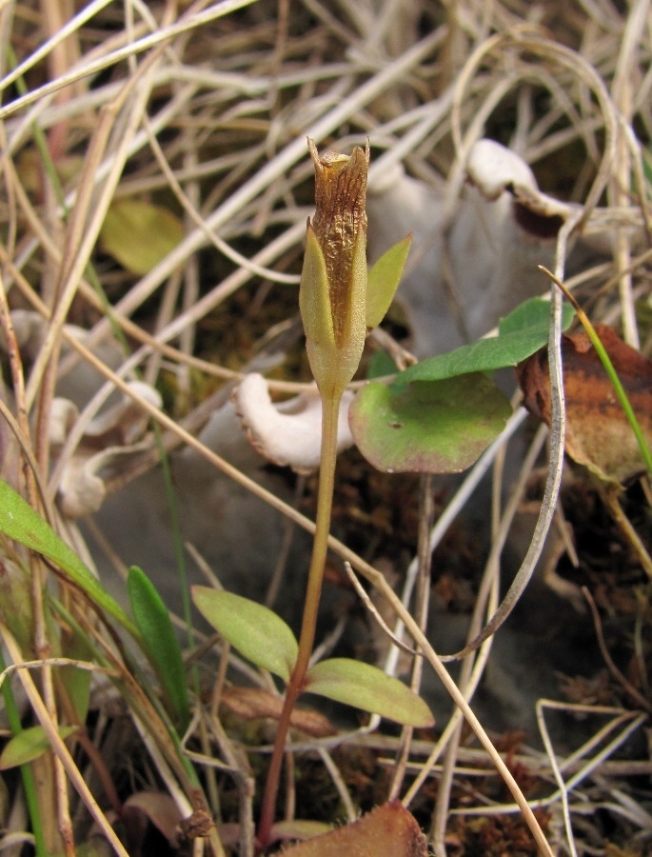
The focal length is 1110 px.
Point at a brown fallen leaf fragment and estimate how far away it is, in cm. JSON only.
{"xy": [272, 709], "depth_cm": 14.5}
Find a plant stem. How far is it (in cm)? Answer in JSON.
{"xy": [307, 607], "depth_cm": 12.9}
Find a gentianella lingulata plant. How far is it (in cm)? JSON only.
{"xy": [334, 367], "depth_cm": 12.0}
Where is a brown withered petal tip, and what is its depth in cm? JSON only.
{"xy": [339, 215], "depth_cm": 11.3}
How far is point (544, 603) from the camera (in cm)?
17.4
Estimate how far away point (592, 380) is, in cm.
15.2
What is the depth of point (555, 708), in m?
0.17
